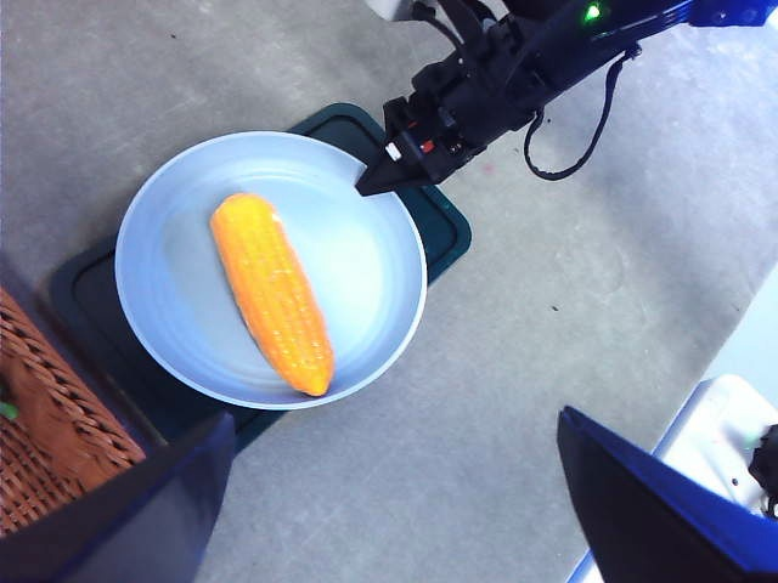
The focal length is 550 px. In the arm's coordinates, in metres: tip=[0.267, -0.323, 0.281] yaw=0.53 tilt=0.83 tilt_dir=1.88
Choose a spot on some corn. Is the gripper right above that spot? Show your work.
Corn: at (269, 282)
Where the gripper would land: (306, 512)
Offset right in the image: about -0.037 m
Offset up in the image: about 0.134 m
Image right, in the arm's axes = (cos(yaw), sin(yaw)) = (cos(0.53), sin(0.53)) = (0.863, 0.506)
Image up, in the arm's axes = (-sin(yaw), cos(yaw)) = (-0.506, 0.863)
Move = offset right * image right + offset up * image up = -0.037 * (0.863, 0.506) + 0.134 * (-0.506, 0.863) = (-0.100, 0.097) m
Goal = tip + move = (0.267, -0.323) + (-0.100, 0.097) = (0.167, -0.226) m
Distance to move = sqrt((-0.100)^2 + 0.097^2) = 0.139 m
Lined up (within 0.02 m)? 0.139 >= 0.02, so no
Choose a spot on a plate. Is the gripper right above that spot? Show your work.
Plate: at (358, 243)
Where the gripper would land: (306, 512)
Offset right in the image: about 0.023 m
Offset up in the image: about 0.188 m
Image right, in the arm's axes = (cos(yaw), sin(yaw)) = (cos(0.53), sin(0.53)) = (0.863, 0.506)
Image up, in the arm's axes = (-sin(yaw), cos(yaw)) = (-0.506, 0.863)
Move = offset right * image right + offset up * image up = 0.023 * (0.863, 0.506) + 0.188 * (-0.506, 0.863) = (-0.075, 0.174) m
Goal = tip + move = (0.267, -0.323) + (-0.075, 0.174) = (0.192, -0.149) m
Distance to move = sqrt((-0.075)^2 + 0.174^2) = 0.189 m
Lined up (within 0.02 m)? 0.189 >= 0.02, so no
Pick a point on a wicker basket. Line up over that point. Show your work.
Wicker basket: at (66, 446)
Where the gripper would land: (306, 512)
Offset right in the image: about -0.133 m
Offset up in the image: about 0.028 m
Image right, in the arm's axes = (cos(yaw), sin(yaw)) = (cos(0.53), sin(0.53)) = (0.863, 0.506)
Image up, in the arm's axes = (-sin(yaw), cos(yaw)) = (-0.506, 0.863)
Move = offset right * image right + offset up * image up = -0.133 * (0.863, 0.506) + 0.028 * (-0.506, 0.863) = (-0.129, -0.043) m
Goal = tip + move = (0.267, -0.323) + (-0.129, -0.043) = (0.138, -0.366) m
Distance to move = sqrt((-0.129)^2 + (-0.043)^2) = 0.136 m
Lined up to begin with (within 0.02 m)? 0.136 >= 0.02, so no
